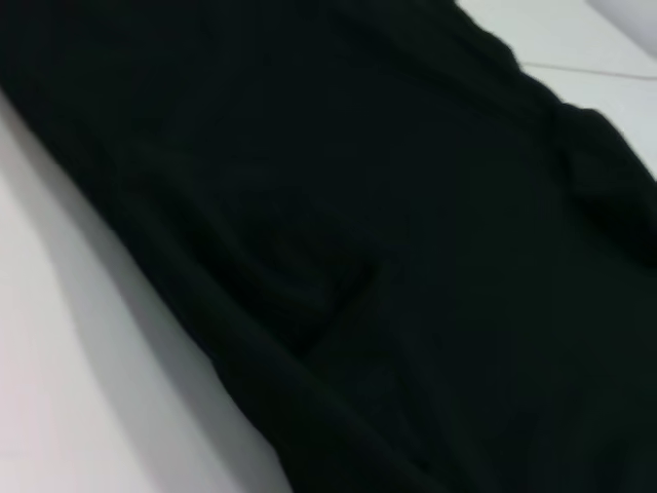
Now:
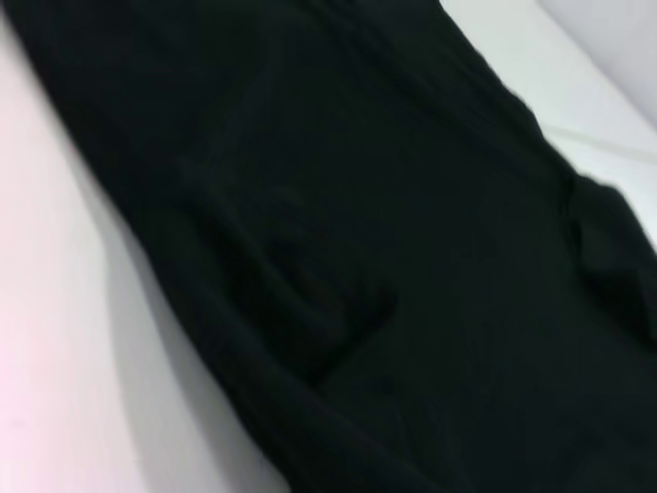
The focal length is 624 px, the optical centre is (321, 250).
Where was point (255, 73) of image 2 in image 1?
[211, 51]
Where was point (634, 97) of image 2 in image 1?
[615, 14]
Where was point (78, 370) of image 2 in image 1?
[61, 385]
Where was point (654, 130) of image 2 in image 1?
[639, 46]
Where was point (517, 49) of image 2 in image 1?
out of view
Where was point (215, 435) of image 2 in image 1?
[211, 429]
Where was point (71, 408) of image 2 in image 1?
[58, 425]
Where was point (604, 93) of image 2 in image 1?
[583, 16]
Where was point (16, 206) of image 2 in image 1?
out of view
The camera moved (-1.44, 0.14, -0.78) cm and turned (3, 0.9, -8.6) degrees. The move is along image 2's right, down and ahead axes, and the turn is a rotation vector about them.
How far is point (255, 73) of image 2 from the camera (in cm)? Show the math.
Same point in image 1: (211, 51)
Lens distortion: small
Corrected for the turn = (211, 51) rotated by (-3, -0.9, 8.6) degrees = (231, 71)
Parallax in x = 231 - 255 = -24 px
Pixels from centre = 231 - 321 = -90 px
Depth = (focal length * move right - pixels from centre * move ahead) / parallax = (624 * (-1.44) - (-90) * (-0.78)) / (-24) = (-898.56 - 70.2) / (-24) = -968.76 / (-24) = 40.4 cm
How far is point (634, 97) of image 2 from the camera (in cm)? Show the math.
Same point in image 1: (615, 14)
Lens distortion: small
Corrected for the turn = (615, 14) rotated by (-3, -0.9, 8.6) degrees = (627, 97)
Parallax in x = 627 - 634 = -7 px, too small to triangulate
Depth by eye ≈ 101.9 cm
